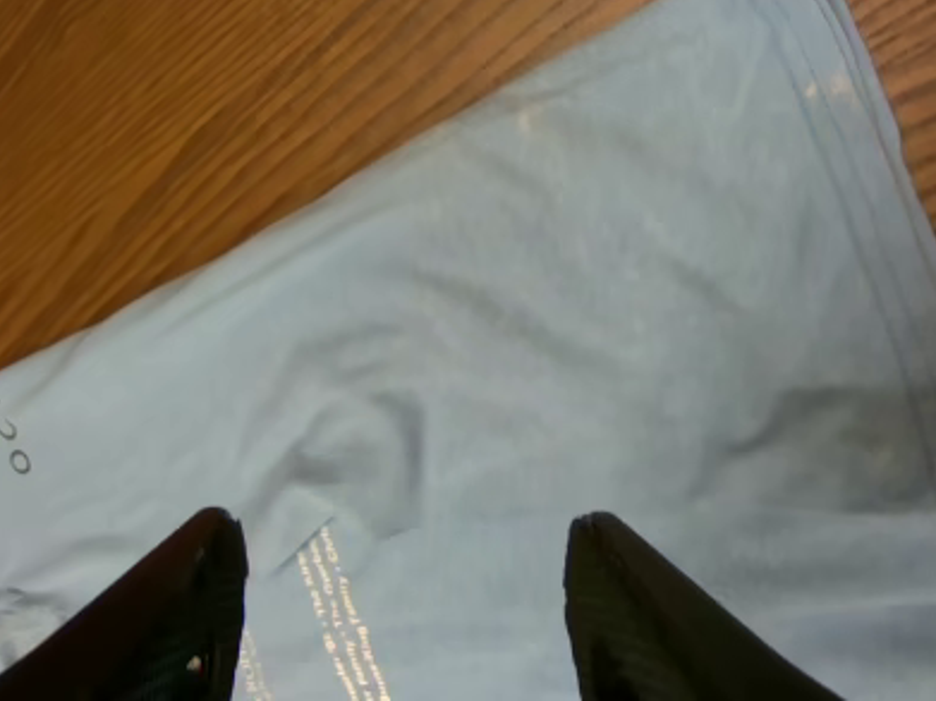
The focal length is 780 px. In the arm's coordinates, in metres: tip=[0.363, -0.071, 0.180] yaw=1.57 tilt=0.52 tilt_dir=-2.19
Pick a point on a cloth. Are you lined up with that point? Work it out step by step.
Cloth: at (609, 309)
Spot straight below the gripper: (639, 301)
Error right in the image ≈ -0.010 m
Error up in the image ≈ -0.004 m
Image right, in the arm's axes = (cos(yaw), sin(yaw)) = (cos(1.57), sin(1.57)) = (0.001, 1.000)
Image up, in the arm's axes = (-sin(yaw), cos(yaw)) = (-1.000, 0.001)
Move = error right * image right + error up * image up = -0.010 * (0.001, 1.000) + (-0.004) * (-1.000, 0.001) = (0.004, -0.010) m
New position = tip + move = (0.363, -0.071) + (0.004, -0.010) = (0.367, -0.081) m
Length of the move = sqrt(0.004^2 + (-0.010)^2) = 0.011 m
Lined up (within 0.02 m)? 0.011 < 0.02, so yes
